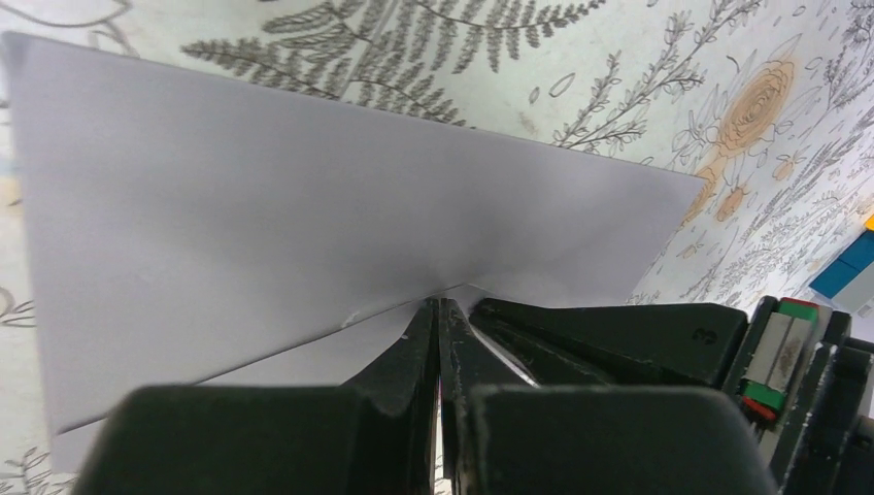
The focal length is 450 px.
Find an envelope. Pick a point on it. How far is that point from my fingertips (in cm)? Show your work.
Where the fingertips would meet: pixel (438, 307), depth ≈ 14.9 cm
Envelope: pixel (249, 211), depth ≈ 10.1 cm
Ahead = object depth - fingertip depth = 10.1 - 14.9 = -4.8 cm
Right of the fingertips ≈ -4.3 cm
Down from the fingertips ≈ -2.8 cm
Distance = √(ahead² + right² + down²) = √((-4.8)² + (-4.3)² + (-2.8)²) = 7.0 cm
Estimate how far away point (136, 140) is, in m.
0.08
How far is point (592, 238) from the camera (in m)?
0.18
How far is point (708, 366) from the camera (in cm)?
10.9
